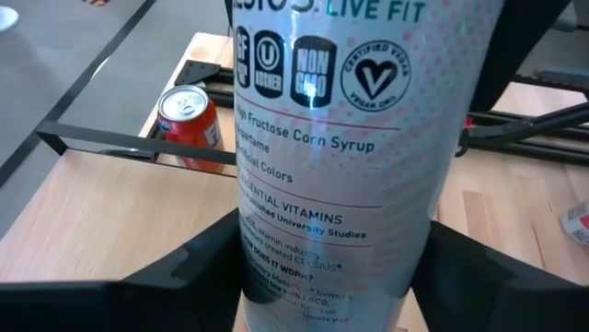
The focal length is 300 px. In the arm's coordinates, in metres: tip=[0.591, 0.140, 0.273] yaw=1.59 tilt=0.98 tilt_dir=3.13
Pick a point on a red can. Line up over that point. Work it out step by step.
Red can: pixel (189, 124)
Spot straight below the gripper: (324, 220)
Error right in the picture ≈ -0.121 m
Error up in the picture ≈ 0.178 m
Picture right, in the arm's axes = (cos(yaw), sin(yaw)) = (cos(1.59), sin(1.59)) = (-0.019, 1.000)
Picture up, in the arm's axes = (-sin(yaw), cos(yaw)) = (-1.000, -0.019)
Move = error right · picture right + error up · picture up = -0.121 · (-0.019, 1.000) + 0.178 · (-1.000, -0.019) = (-0.176, -0.124) m
New position = tip + move = (0.591, 0.140) + (-0.176, -0.124) = (0.415, 0.016) m
Distance to move = √((-0.176)² + (-0.124)²) = 0.215 m
Already lined up (within 0.02 m)? 0.215 ≥ 0.02, so no
